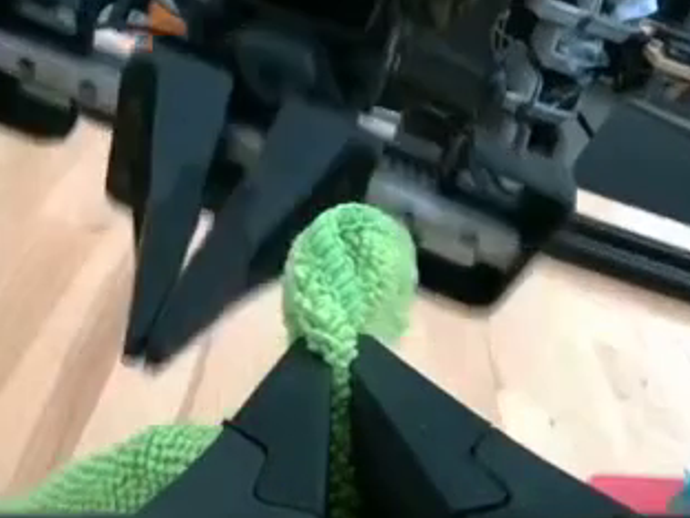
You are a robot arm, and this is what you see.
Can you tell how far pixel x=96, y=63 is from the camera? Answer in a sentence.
Its depth is about 7.8 in.
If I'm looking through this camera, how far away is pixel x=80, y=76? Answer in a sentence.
I'd estimate 7.9 in.
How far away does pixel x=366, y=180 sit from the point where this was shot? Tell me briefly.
8.0 in or so.
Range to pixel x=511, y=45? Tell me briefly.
About 91.5 in.
